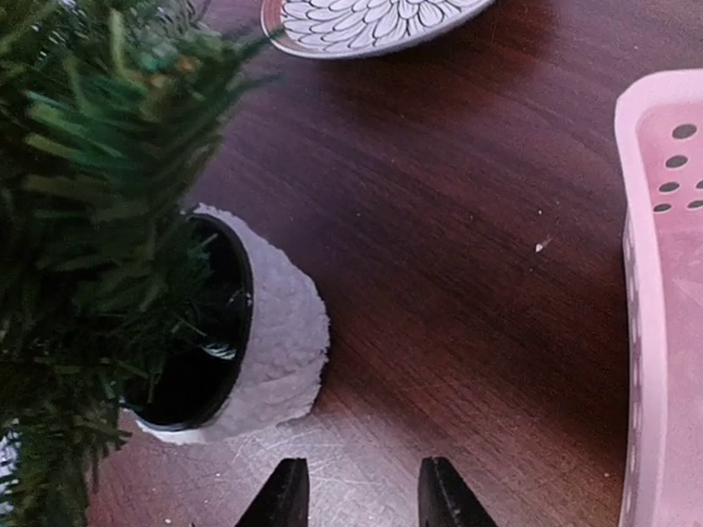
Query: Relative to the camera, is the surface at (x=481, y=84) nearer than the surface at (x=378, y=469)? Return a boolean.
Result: false
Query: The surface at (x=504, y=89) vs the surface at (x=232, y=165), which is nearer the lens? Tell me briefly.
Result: That's the surface at (x=504, y=89).
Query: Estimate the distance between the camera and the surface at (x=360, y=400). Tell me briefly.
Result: 7.5 inches.
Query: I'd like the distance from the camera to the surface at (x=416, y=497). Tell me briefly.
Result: About 6.5 inches.
